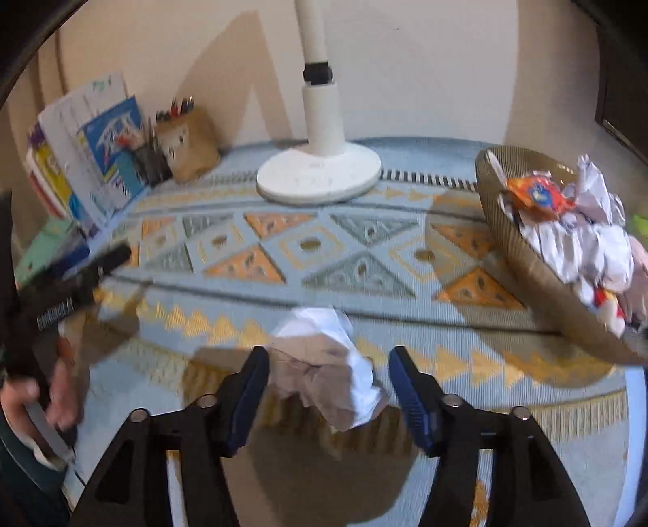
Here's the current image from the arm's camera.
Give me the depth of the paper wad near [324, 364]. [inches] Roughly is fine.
I'd say 4 in.
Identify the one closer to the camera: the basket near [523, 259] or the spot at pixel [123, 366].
The basket near [523, 259], I think.
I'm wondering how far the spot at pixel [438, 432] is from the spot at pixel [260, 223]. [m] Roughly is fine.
Somewhere around 0.24 m.
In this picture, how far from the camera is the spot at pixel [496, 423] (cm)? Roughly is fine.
Approximately 6 cm.
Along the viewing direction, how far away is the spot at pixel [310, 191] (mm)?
It's 244 mm away.
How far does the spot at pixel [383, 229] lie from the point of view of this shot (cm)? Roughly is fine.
22 cm, roughly.
